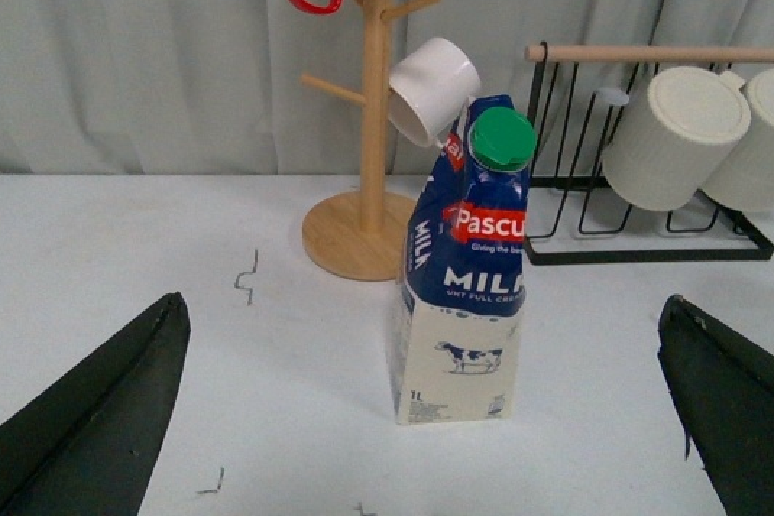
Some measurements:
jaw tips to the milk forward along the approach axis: 5.9 inches
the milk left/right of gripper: right
